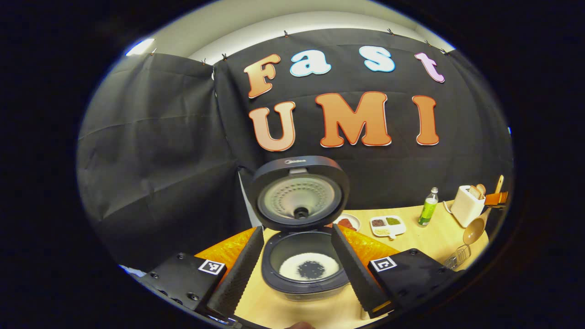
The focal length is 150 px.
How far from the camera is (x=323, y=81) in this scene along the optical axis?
2.063 ft

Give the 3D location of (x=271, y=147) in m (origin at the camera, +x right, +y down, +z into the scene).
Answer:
(-0.136, -0.122, 0.875)

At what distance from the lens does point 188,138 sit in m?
0.67

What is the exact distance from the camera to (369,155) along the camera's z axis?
64.9cm

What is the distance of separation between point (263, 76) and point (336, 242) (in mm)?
974

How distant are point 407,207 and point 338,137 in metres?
0.59

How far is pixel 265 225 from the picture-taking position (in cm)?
38.9

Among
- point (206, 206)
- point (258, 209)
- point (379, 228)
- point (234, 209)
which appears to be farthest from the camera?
point (234, 209)

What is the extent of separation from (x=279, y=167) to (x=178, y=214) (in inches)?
27.82

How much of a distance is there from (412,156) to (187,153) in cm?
119.4

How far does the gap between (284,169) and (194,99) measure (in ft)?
2.92

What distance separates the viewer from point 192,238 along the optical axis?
1.960ft

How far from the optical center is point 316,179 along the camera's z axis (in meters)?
0.32

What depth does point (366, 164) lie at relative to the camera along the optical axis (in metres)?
0.67

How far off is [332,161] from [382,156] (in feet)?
1.57

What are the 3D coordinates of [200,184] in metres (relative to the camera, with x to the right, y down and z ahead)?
(-0.552, 0.130, 0.732)

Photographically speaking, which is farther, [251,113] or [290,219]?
[251,113]

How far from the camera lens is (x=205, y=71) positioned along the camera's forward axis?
0.73 meters

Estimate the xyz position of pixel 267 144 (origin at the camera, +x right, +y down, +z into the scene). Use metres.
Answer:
(-0.160, -0.146, 0.879)

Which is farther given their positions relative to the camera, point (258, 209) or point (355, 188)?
point (355, 188)

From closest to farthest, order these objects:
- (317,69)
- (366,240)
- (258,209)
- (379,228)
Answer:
1. (366,240)
2. (258,209)
3. (379,228)
4. (317,69)

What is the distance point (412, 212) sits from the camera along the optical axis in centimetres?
53.5

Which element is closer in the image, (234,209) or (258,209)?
(258,209)
